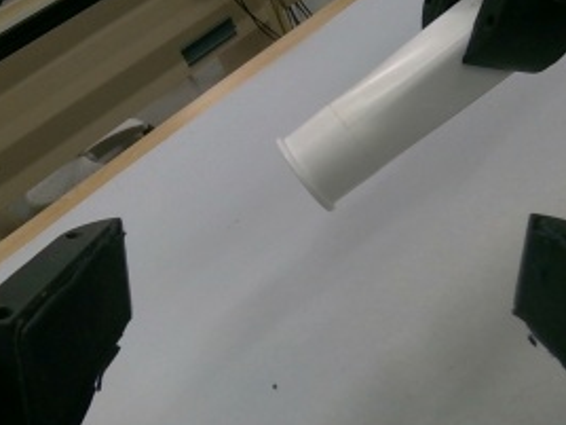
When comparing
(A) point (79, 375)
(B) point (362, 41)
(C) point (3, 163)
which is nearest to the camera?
(A) point (79, 375)

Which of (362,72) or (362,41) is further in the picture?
(362,41)

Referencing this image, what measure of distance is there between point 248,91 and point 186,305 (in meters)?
0.247

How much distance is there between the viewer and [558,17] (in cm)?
10.7

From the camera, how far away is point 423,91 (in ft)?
0.396

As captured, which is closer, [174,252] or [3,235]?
[174,252]

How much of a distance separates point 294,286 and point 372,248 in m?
0.043

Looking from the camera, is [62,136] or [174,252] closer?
[174,252]

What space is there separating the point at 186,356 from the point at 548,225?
0.605 ft

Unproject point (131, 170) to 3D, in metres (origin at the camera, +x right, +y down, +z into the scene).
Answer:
(-0.134, -0.037, 0.402)

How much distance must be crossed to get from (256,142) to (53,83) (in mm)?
1129

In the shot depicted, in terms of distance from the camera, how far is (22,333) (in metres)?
0.061

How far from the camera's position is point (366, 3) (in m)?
0.482

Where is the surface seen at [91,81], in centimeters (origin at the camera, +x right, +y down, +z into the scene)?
(-55.2, -37.8, 130.7)

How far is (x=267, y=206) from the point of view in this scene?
0.949 ft

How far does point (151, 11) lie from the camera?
132.8 centimetres

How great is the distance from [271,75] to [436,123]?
33.9 cm

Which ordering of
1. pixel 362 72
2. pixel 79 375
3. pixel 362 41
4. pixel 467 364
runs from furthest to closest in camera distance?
pixel 362 41 > pixel 362 72 > pixel 467 364 > pixel 79 375

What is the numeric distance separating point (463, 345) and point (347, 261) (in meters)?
0.071

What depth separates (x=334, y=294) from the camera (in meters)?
0.217

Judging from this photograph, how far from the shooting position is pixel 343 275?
22.4 centimetres

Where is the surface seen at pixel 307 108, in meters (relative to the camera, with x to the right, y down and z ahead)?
(0.019, -0.081, 0.362)

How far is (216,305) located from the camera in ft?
0.795
